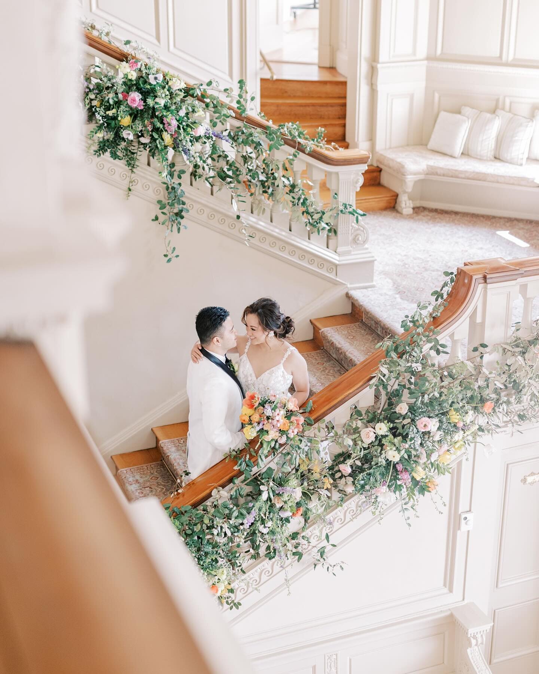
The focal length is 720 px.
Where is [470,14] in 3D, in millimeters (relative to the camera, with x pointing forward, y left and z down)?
(7156, -1996, -3208)

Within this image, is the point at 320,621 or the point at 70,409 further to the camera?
the point at 320,621

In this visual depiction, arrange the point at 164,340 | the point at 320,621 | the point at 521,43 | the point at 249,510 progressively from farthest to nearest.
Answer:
the point at 521,43 → the point at 164,340 → the point at 320,621 → the point at 249,510

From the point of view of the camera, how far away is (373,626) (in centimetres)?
436

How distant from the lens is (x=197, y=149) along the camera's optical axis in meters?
4.50

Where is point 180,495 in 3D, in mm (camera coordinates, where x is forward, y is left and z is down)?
(3592, 445, 791)

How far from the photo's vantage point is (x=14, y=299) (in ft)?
1.28

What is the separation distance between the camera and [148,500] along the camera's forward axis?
47cm

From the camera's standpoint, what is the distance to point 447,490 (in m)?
4.23

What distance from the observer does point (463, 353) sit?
4.48 meters

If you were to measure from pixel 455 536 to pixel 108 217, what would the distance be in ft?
14.1

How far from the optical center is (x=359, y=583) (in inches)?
166

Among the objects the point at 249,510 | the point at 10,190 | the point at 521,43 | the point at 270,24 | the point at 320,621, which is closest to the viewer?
the point at 10,190

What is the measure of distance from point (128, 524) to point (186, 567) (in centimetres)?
4

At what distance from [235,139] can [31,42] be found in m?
4.45

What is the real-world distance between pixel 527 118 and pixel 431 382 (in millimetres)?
4635

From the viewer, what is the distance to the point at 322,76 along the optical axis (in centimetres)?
816

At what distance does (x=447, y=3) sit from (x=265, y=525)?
5.91 meters

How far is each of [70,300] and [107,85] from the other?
422 cm

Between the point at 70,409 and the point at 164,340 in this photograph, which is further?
the point at 164,340

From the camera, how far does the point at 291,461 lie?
136 inches

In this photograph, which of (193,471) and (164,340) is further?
(164,340)

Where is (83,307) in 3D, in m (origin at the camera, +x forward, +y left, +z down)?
(0.40, 0.10, -0.02)
